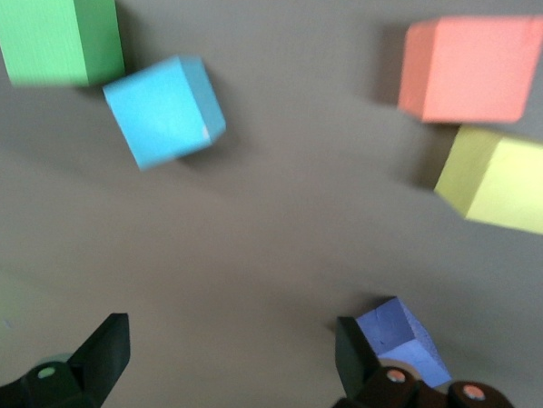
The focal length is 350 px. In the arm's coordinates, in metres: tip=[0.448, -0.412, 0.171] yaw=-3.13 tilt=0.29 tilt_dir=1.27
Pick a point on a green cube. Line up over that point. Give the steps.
Green cube: pixel (55, 24)
Spot straight below the gripper: (260, 201)
Offset right in the picture ≈ -0.130 m
Offset up in the picture ≈ 0.147 m
Picture right, in the arm's axes = (cos(yaw), sin(yaw)) = (cos(-3.13), sin(-3.13)) = (-1.000, -0.012)
Picture up, in the arm's axes = (-sin(yaw), cos(yaw)) = (0.012, -1.000)
Move = offset right × picture right + offset up × picture up = -0.130 × (-1.000, -0.012) + 0.147 × (0.012, -1.000) = (0.132, -0.145) m
Goal = tip + move = (0.448, -0.412) + (0.132, -0.145) = (0.580, -0.557) m
Distance to move = √(0.132² + (-0.145)²) = 0.196 m
Lined up before moving (within 0.02 m)? 0.196 ≥ 0.02, so no
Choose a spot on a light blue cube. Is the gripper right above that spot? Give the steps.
Light blue cube: pixel (164, 106)
Spot straight below the gripper: (260, 201)
Offset right in the picture ≈ -0.062 m
Offset up in the picture ≈ 0.093 m
Picture right, in the arm's axes = (cos(yaw), sin(yaw)) = (cos(-3.13), sin(-3.13)) = (-1.000, -0.012)
Picture up, in the arm's axes = (-sin(yaw), cos(yaw)) = (0.012, -1.000)
Move = offset right × picture right + offset up × picture up = -0.062 × (-1.000, -0.012) + 0.093 × (0.012, -1.000) = (0.063, -0.092) m
Goal = tip + move = (0.448, -0.412) + (0.063, -0.092) = (0.511, -0.504) m
Distance to move = √(0.063² + (-0.092)²) = 0.112 m
Lined up (within 0.02 m)? 0.112 ≥ 0.02, so no
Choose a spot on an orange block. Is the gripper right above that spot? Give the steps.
Orange block: pixel (468, 67)
Spot straight below the gripper: (260, 201)
Offset right in the picture ≈ 0.135 m
Offset up in the picture ≈ 0.114 m
Picture right, in the arm's axes = (cos(yaw), sin(yaw)) = (cos(-3.13), sin(-3.13)) = (-1.000, -0.012)
Picture up, in the arm's axes = (-sin(yaw), cos(yaw)) = (0.012, -1.000)
Move = offset right × picture right + offset up × picture up = 0.135 × (-1.000, -0.012) + 0.114 × (0.012, -1.000) = (-0.134, -0.116) m
Goal = tip + move = (0.448, -0.412) + (-0.134, -0.116) = (0.314, -0.528) m
Distance to move = √((-0.134)² + (-0.116)²) = 0.177 m
Lined up (within 0.02 m)? 0.177 ≥ 0.02, so no
